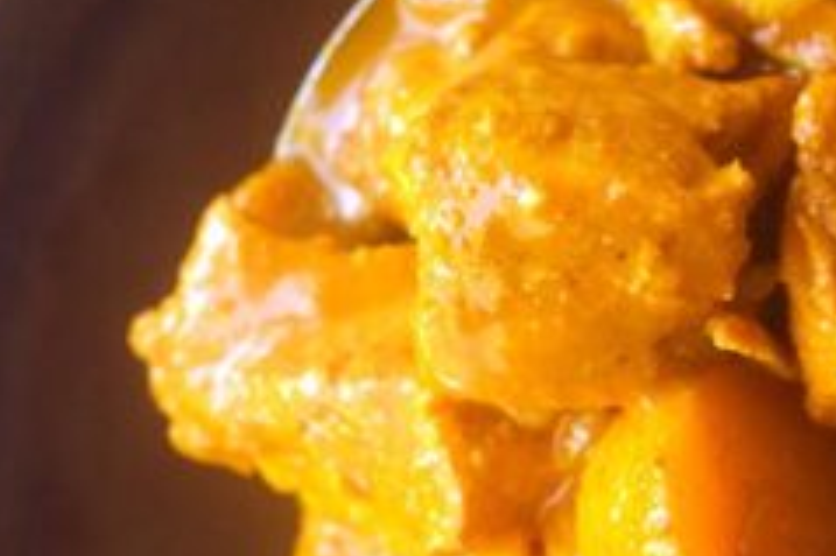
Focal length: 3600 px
> What is the distance between the camera and the chunk of meat at x=327, y=379? Report lengths in centimetres.
35.1
> What's nearer the camera in this picture, the potato chunk at x=564, y=236 or the point at x=5, y=361?
potato chunk at x=564, y=236
> the depth at the carrot slice at x=732, y=536? Report lengths in centimetres.
33.3
> Give an estimate of the distance between the potato chunk at x=564, y=236 and the chunk of meat at x=327, y=379. Report lengths in centimetres.
3.7
> distance from the point at x=201, y=162 to the carrot slice at x=732, y=536? Report lengths in centimetres.
12.9
> Is the point at x=676, y=152 more distant from the camera than 60 cm? Reply YES or NO.
NO
> What distance separates the point at x=274, y=368 from the camera? Report lengths in centimetres.
35.5
> Judging from the image, how far is the point at x=5, y=361 from the point at x=676, y=152? Report lengths in centimetres.
13.8
